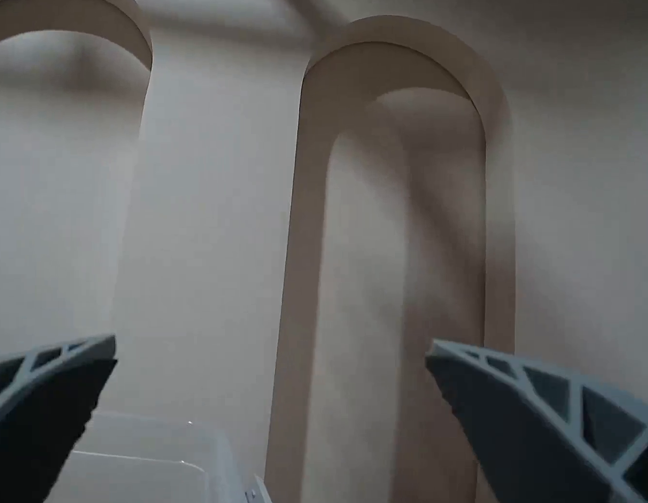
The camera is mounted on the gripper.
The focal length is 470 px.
What is the true 3D distance from point (376, 5) to point (624, 13)? A rough figure will do. Answer: I'd say 1.3 meters.
Straight-line distance, point (610, 94) to point (308, 360)? A rough figure will do. Answer: ~1.6 meters
How much greater is the camera distance to point (610, 94) than to point (308, 360)? A rough figure will do. Answer: Just about 0.3 meters.
Give me the depth of point (376, 5). A rough figure will do. Answer: 1.6 meters from the camera.
